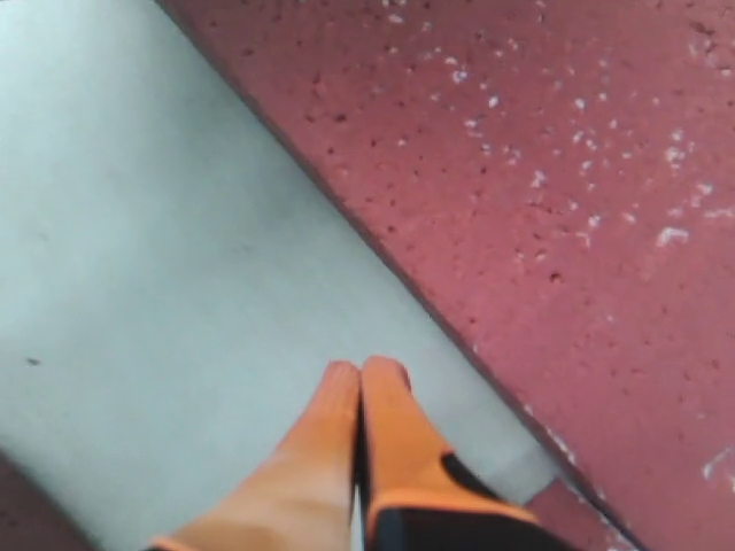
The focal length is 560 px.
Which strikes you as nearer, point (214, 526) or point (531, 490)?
point (214, 526)

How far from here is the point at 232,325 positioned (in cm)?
16.8

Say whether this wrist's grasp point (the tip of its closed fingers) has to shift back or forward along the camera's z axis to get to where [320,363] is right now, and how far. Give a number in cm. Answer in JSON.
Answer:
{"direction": "forward", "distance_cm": 4.9}

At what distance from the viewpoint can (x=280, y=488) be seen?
0.232ft

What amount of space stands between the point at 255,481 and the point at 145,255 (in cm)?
11.1

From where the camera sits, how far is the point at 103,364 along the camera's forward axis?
16.7 cm

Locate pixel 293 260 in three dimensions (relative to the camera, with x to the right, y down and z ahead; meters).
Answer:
(-0.022, 0.002, 0.169)

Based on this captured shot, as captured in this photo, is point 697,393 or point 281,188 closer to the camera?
point 697,393

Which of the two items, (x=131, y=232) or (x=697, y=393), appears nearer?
(x=697, y=393)

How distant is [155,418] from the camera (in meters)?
0.167

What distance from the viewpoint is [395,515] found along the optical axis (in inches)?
2.56

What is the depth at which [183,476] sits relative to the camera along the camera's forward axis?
0.551 ft

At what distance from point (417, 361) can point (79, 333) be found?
9.9 cm

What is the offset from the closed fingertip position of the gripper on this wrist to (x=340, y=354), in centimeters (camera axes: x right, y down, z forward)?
(-0.7, -0.1, 4.9)

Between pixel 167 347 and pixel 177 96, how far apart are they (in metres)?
0.074

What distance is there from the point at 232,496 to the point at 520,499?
0.127 metres

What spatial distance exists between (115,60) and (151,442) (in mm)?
112

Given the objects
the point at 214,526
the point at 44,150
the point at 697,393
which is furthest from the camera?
the point at 44,150

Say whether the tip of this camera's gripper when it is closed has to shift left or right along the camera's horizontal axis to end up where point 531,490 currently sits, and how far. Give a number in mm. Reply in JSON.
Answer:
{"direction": "right", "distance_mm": 50}

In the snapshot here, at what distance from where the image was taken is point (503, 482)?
171mm

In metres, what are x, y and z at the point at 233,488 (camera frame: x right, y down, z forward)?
(-0.039, 0.070, 0.169)

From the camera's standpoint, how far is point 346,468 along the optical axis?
0.077 meters

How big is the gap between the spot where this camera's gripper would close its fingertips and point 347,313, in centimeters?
5.1

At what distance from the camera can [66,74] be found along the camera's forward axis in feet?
0.545

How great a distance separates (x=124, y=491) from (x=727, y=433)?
15.9 cm

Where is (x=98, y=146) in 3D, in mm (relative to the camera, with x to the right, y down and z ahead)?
(-78, -31, 166)

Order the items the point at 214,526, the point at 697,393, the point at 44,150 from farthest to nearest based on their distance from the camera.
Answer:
the point at 44,150 → the point at 697,393 → the point at 214,526
